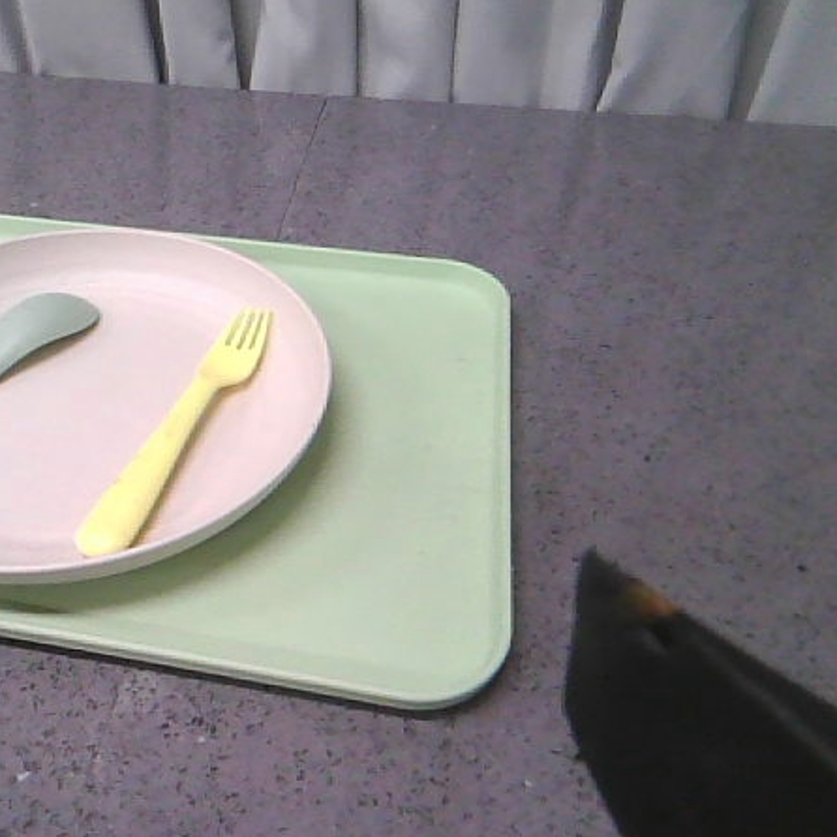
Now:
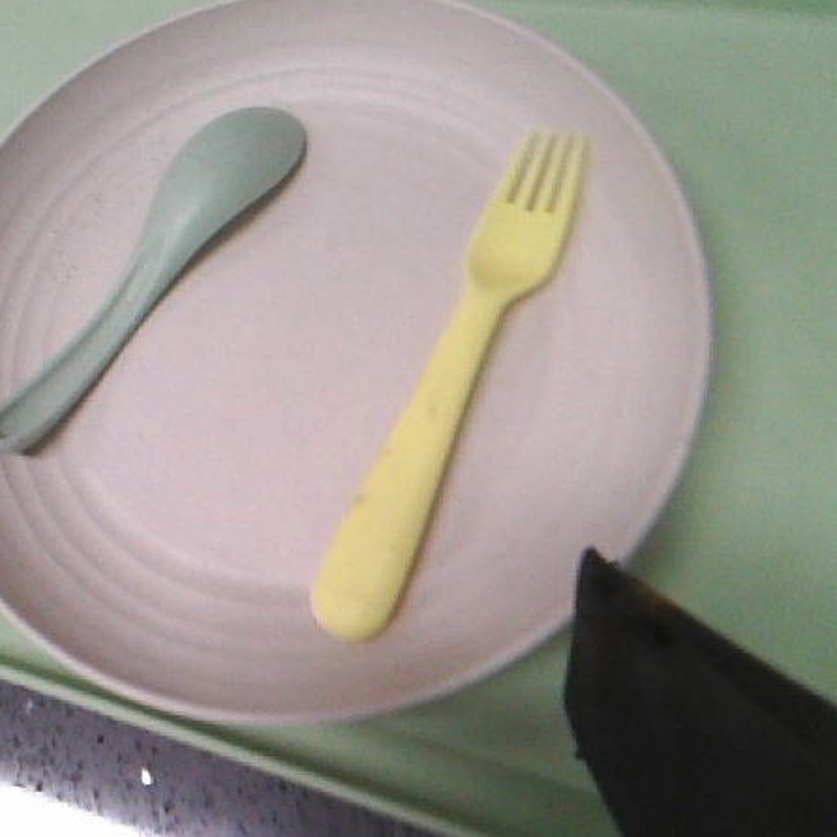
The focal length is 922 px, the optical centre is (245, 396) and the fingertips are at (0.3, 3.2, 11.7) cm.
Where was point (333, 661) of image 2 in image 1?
[88, 558]
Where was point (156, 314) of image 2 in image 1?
out of view
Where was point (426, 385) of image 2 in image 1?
[165, 422]
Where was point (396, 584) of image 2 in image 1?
[136, 522]
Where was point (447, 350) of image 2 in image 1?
[181, 406]
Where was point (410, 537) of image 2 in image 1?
[149, 497]
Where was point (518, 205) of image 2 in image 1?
[232, 346]
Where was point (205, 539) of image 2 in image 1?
[0, 519]
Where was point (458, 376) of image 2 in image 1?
[187, 418]
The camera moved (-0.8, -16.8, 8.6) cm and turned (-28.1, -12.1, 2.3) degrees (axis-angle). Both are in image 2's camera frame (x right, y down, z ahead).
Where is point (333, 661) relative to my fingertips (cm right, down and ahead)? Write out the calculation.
Match in image 1: (88, 558)
Lens distortion: small
With the camera's turn undone = (88, 558) rotated by (28.1, 12.1, -2.3) degrees = (283, 96)
Disparity in y = 96 - 661 = -565 px
Pixels from centre = 96 - 396 = -300 px
Depth = (focal length * move down - pixels from centre * move ahead) / disparity = (922 * (-16.8) - (-300) * 8.6) / (-565) = (-15489.6 - (-2580)) / (-565) = -12909.6 / (-565) = 22.8 cm
Right of the camera = (x - centre x) * depth / focal length = (333 - 245) * 22.8 / 922 = 2.2 cm
Down from the camera = (y - centre y) * depth / focal length = (661 - 396) * 22.8 / 922 = 6.6 cm
Offset = (right, down, depth) - fingertips = (2.2, 6.6, 22.8) - (0.3, 3.2, 11.7) = (1.9, 3.4, 11.1) cm
Between the fingers? no
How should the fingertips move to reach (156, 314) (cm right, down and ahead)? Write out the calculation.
Match in image 1: out of view, so can't triangulate
Depth by eye ~ 29.3 cm
Right of the camera = (x - centre x) * depth / focal length = (156 - 245) * 29.3 / 922 = -2.8 cm
Down from the camera = (y - centre y) * depth / focal length = (314 - 396) * 29.3 / 922 = -2.6 cm
Offset = (right, down, depth) - fingertips = (-2.8, -2.6, 29.3) - (0.3, 3.2, 11.7) = (-3.1, -5.8, 17.6) cm
Between the fingers? no
